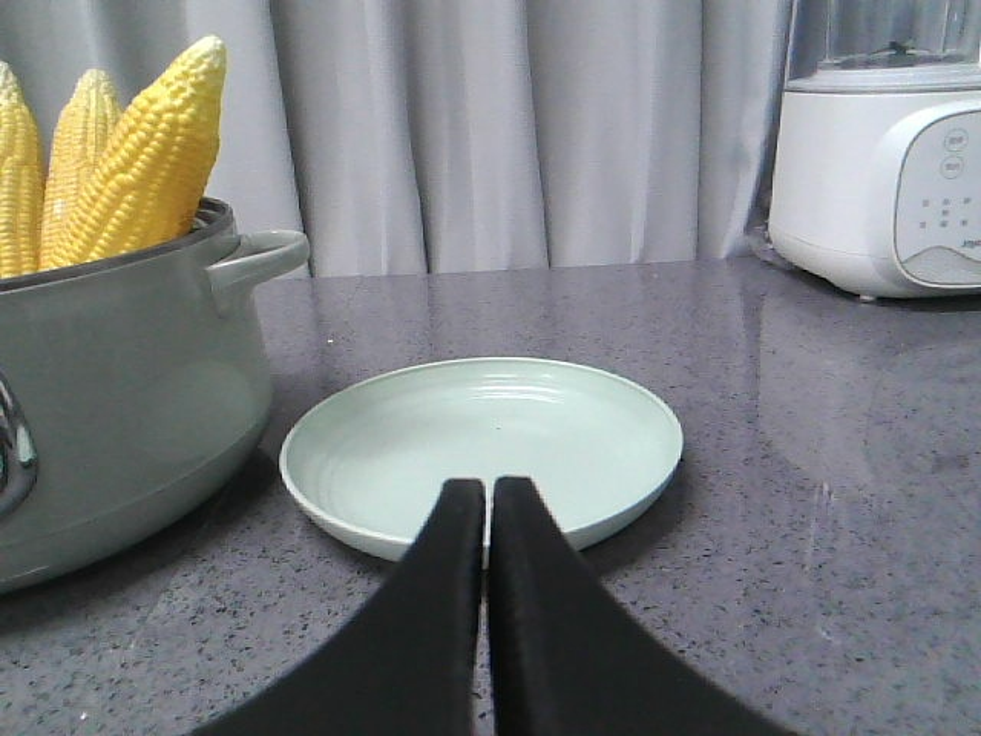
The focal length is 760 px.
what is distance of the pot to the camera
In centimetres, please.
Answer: roughly 31.2 cm
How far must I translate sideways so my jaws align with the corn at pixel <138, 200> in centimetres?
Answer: 14.9 cm to the left
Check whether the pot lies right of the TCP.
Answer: no
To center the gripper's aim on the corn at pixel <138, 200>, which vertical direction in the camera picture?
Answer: up
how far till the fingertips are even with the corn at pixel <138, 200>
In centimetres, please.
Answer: roughly 22.8 cm
